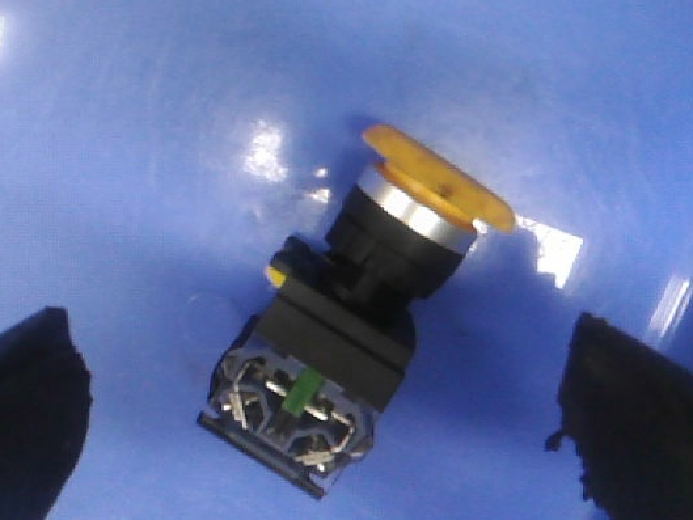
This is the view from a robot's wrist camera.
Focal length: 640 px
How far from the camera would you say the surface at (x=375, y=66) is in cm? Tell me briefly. It's roughly 16.1 cm from the lens.
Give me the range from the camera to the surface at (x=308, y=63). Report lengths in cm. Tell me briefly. I'd say 16.1 cm.
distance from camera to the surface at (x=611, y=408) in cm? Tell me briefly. That's 8.9 cm.
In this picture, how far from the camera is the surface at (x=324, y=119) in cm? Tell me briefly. Somewhere near 16.2 cm.
